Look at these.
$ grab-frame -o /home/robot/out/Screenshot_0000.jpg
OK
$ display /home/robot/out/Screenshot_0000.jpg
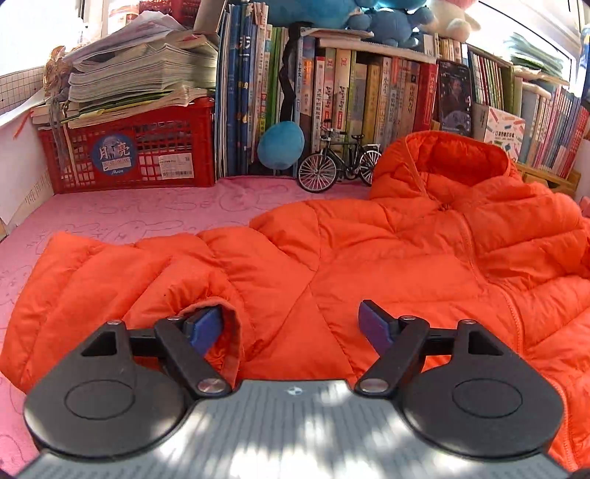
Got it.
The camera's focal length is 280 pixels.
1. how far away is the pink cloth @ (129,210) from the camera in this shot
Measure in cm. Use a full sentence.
The photo places the pink cloth @ (129,210) at a depth of 34.3 cm.
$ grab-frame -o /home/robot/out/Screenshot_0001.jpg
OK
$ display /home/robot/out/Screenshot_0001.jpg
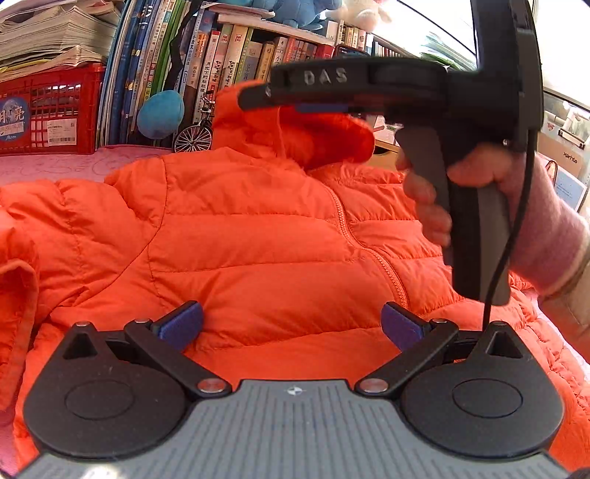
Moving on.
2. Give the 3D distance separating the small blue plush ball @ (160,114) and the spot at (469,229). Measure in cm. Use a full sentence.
From the small blue plush ball @ (160,114) to the spot at (469,229) it is 38.4 cm.
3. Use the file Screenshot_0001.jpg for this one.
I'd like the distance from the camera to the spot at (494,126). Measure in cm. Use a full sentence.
The photo places the spot at (494,126) at a depth of 8.8 cm.
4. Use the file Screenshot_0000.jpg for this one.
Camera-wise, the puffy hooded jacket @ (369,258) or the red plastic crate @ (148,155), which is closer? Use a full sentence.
When the puffy hooded jacket @ (369,258) and the red plastic crate @ (148,155) are compared by distance to the camera, the closer is the puffy hooded jacket.
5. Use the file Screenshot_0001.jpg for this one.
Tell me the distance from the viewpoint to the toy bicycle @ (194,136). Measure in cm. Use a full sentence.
From where the picture was taken, the toy bicycle @ (194,136) is about 37.2 cm away.
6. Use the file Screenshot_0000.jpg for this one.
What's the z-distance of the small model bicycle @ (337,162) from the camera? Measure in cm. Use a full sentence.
From where the picture was taken, the small model bicycle @ (337,162) is about 40.0 cm away.
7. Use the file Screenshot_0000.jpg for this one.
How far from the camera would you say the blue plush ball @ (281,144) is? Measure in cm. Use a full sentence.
The distance from the camera to the blue plush ball @ (281,144) is 37.8 cm.
